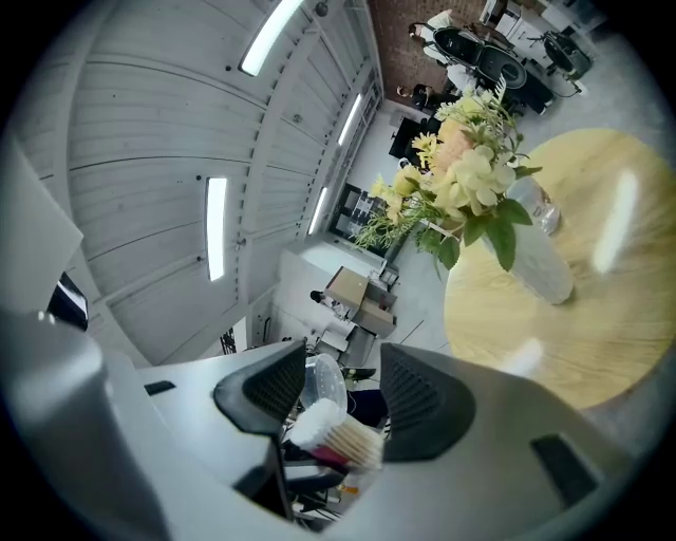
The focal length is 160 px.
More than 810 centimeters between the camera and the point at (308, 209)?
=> No.
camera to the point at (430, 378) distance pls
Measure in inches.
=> 2.7 inches.
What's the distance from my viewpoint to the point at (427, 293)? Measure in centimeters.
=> 206.2 centimeters.
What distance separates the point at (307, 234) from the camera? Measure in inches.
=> 154.4 inches.
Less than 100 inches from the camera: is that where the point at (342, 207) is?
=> No.
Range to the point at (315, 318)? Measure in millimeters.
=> 4295 millimeters.
